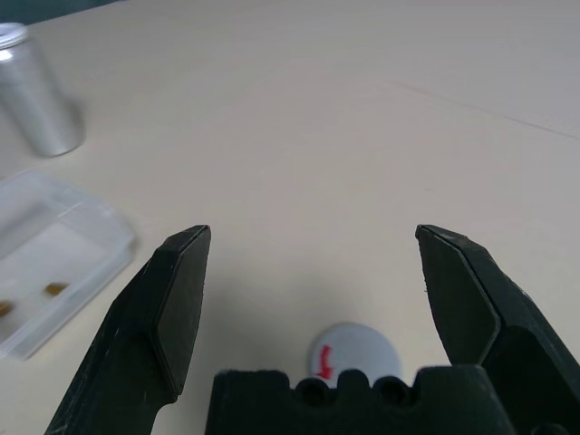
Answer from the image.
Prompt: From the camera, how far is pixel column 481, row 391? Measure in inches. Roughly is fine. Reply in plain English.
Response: From where the picture was taken, pixel column 481, row 391 is about 2in away.

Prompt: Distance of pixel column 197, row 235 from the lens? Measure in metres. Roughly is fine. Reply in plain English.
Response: From where the picture was taken, pixel column 197, row 235 is about 0.12m away.

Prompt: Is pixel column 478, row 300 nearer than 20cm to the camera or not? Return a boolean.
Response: True

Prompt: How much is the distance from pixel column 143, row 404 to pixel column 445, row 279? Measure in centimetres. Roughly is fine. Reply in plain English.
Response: The distance of pixel column 143, row 404 from pixel column 445, row 279 is about 9cm.

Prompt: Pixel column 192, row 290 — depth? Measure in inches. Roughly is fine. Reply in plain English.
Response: From the lens, pixel column 192, row 290 is about 4in away.

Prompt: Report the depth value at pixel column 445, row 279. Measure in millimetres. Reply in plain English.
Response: Pixel column 445, row 279 is at a depth of 103mm.

